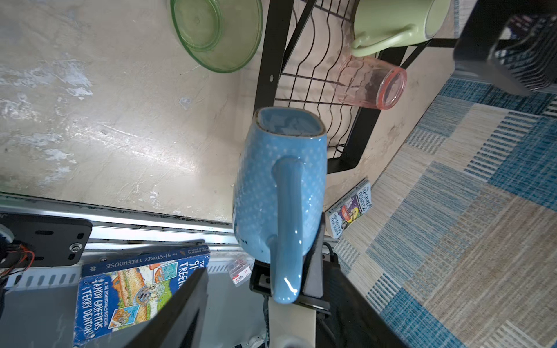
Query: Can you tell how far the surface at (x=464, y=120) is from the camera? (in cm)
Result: 66.2 cm.
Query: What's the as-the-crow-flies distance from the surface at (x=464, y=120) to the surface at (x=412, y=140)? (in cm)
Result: 15.0 cm.
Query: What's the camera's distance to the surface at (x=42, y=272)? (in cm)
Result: 25.0 cm.
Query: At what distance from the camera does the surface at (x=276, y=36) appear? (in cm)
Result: 24.2 cm.
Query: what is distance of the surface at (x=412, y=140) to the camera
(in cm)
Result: 75.3 cm.
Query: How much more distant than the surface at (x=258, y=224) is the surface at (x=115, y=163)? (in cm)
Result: 12.3 cm.
